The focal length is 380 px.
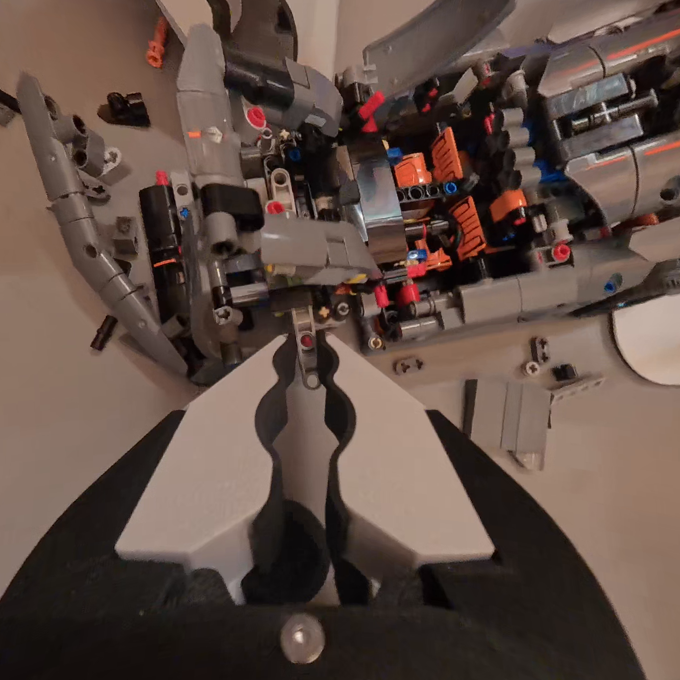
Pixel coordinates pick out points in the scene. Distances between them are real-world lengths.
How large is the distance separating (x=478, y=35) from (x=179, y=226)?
13.6 cm

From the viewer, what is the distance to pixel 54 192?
0.143 metres

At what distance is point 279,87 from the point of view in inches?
5.14

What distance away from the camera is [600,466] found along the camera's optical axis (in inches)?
8.25

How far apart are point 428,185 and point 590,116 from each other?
5.9 centimetres

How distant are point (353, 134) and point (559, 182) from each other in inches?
3.31

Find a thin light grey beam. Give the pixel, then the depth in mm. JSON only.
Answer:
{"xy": [307, 351], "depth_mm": 142}

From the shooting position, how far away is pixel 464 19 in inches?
5.99

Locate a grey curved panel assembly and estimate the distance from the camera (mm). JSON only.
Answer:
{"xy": [83, 223], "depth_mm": 145}

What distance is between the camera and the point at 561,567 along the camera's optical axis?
6.2cm

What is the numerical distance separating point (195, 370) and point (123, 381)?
37mm

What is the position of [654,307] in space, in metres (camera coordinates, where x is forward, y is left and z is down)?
(0.236, -0.174, -0.016)

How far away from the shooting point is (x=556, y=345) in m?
0.219

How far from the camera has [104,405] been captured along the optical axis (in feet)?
0.515

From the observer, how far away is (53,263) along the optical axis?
0.539 ft

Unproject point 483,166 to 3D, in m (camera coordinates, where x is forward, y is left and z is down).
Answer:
(0.175, -0.058, -0.072)
